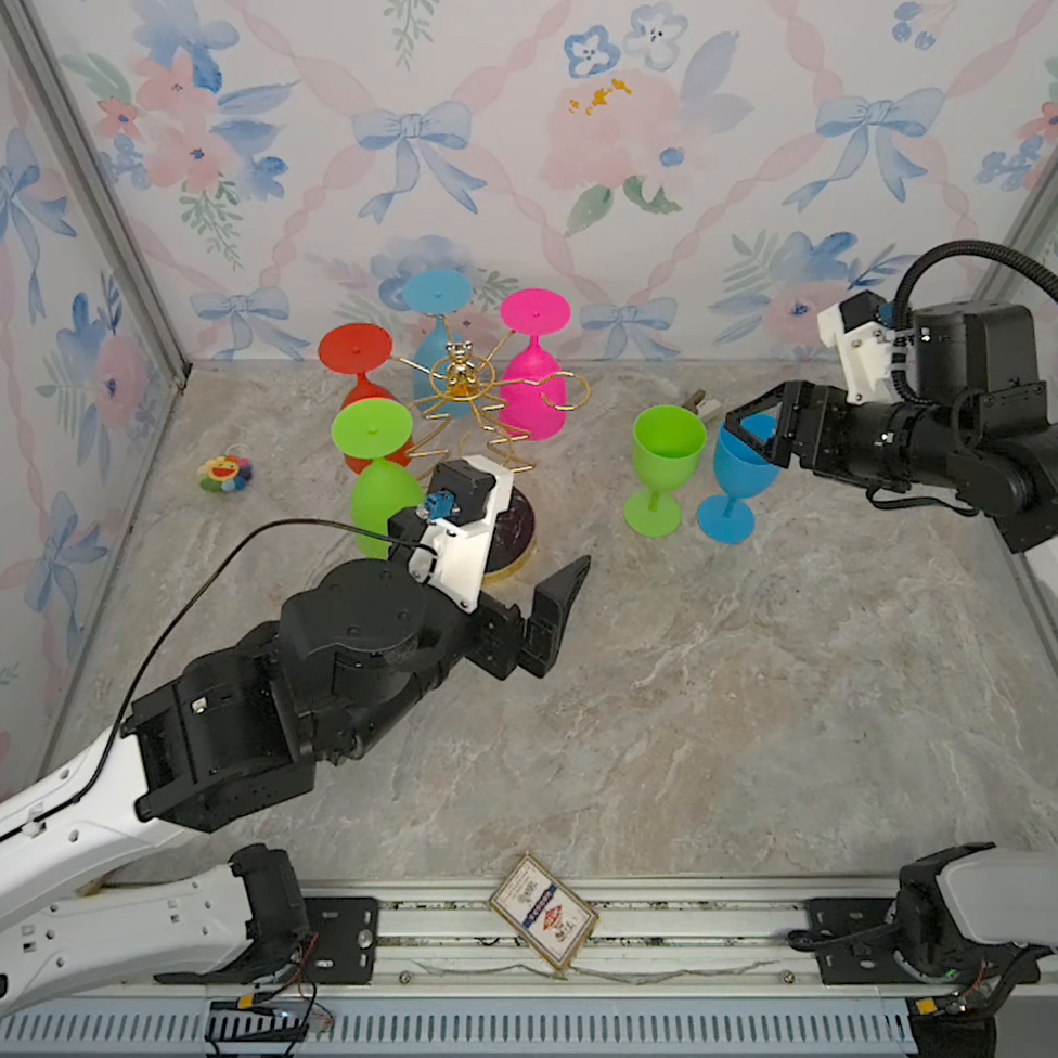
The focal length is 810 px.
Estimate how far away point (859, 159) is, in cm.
101.4
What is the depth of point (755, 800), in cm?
84.4
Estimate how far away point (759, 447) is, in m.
0.64
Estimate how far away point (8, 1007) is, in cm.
48.9
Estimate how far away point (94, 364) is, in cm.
105.6
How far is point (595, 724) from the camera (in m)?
0.89
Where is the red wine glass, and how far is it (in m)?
(359, 348), 0.827 m
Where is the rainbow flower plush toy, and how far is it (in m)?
(221, 473), 1.085 m
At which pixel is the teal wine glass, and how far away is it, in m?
(437, 294), 0.881 m
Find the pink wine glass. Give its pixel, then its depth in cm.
(533, 382), 81.3 cm
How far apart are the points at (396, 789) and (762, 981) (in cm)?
39.1
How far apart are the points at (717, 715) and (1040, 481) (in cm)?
52.5
